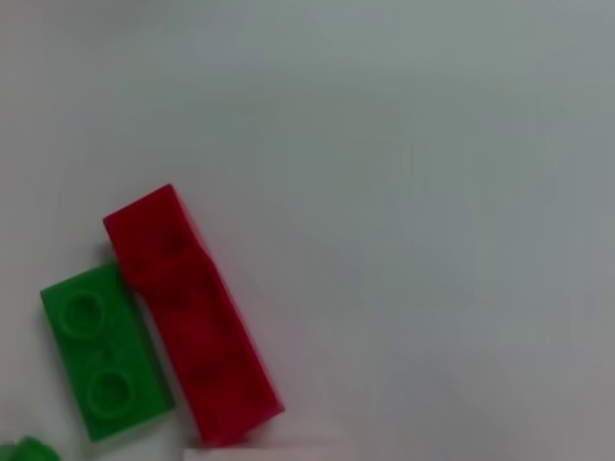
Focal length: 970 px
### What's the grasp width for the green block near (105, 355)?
1.7 centimetres

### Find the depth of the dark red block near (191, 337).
18.2 centimetres

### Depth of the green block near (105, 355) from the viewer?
18.1 centimetres

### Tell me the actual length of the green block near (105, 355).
3.0 centimetres

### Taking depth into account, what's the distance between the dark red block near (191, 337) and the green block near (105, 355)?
1.6 centimetres

